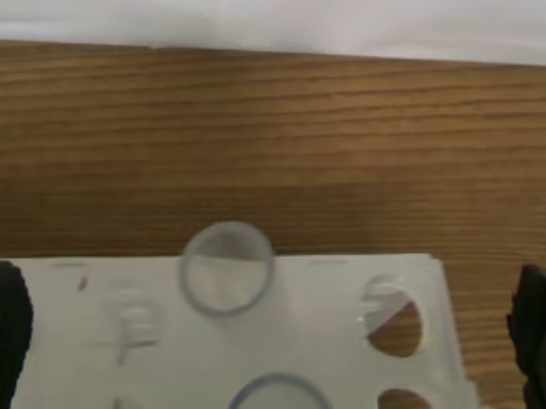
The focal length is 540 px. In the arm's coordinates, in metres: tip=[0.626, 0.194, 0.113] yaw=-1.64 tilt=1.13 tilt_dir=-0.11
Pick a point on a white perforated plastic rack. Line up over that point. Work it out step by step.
White perforated plastic rack: pixel (136, 358)
Going straight down, the gripper lands at: (256, 342)
Offset right in the image ≈ -0.028 m
Offset up in the image ≈ -0.005 m
Image right, in the arm's axes = (cos(yaw), sin(yaw)) = (cos(-1.64), sin(-1.64)) = (-0.069, -0.998)
Image up, in the arm's axes = (-sin(yaw), cos(yaw)) = (0.998, -0.069)
Move = offset right · image right + offset up · image up = -0.028 · (-0.069, -0.998) + (-0.005) · (0.998, -0.069) = (-0.003, 0.028) m
Target = tip + move = (0.626, 0.194) + (-0.003, 0.028) = (0.623, 0.222) m
Length of the move = √((-0.003)² + 0.028²) = 0.028 m
Already lined up (within 0.02 m)? 0.028 ≥ 0.02, so no
